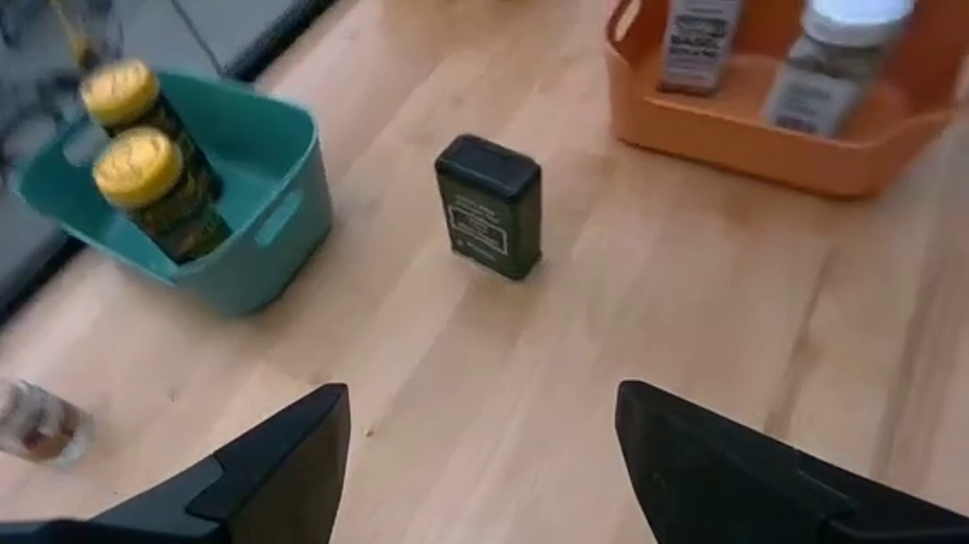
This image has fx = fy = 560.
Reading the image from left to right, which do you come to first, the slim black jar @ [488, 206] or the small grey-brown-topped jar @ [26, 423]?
the small grey-brown-topped jar

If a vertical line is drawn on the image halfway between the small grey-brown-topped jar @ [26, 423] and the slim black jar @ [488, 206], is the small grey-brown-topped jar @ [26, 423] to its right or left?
left

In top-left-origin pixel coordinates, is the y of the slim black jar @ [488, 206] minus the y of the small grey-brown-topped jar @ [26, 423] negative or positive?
negative

